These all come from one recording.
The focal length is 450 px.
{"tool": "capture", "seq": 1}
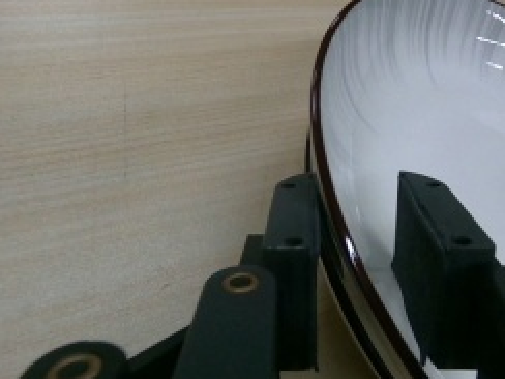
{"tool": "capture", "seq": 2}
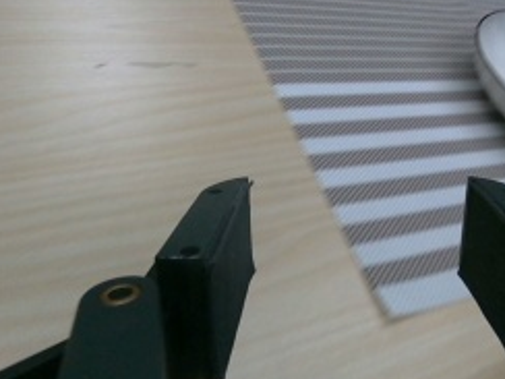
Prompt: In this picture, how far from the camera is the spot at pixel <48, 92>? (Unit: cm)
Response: 23.1 centimetres

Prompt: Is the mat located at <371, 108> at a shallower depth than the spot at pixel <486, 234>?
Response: no

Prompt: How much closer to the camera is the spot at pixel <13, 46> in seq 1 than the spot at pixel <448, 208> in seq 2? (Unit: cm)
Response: 6.6 centimetres

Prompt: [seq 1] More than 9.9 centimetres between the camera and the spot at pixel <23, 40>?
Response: yes

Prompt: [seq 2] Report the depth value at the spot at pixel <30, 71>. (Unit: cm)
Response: 23.8 centimetres

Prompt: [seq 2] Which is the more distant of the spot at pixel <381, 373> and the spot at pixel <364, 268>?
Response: the spot at pixel <364, 268>

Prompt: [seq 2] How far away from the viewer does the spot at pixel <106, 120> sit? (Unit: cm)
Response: 22.5 centimetres

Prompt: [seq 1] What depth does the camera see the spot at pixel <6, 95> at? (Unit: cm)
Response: 14.9 centimetres

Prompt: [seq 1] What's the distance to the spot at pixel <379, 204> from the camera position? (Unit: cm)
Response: 13.9 centimetres

